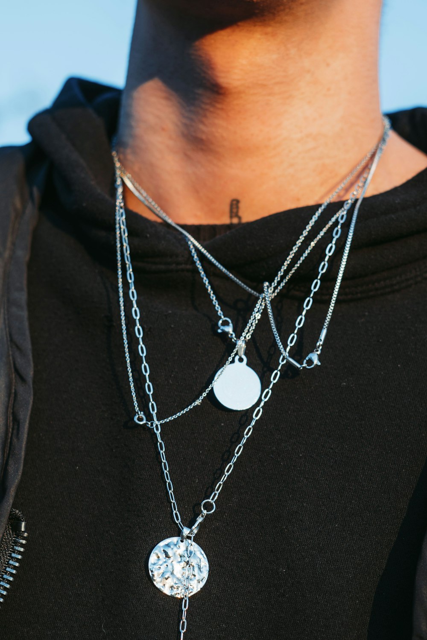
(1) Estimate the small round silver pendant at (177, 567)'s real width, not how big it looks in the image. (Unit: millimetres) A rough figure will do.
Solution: I'd estimate 28 millimetres.
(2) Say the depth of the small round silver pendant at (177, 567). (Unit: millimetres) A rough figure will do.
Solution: Around 427 millimetres.
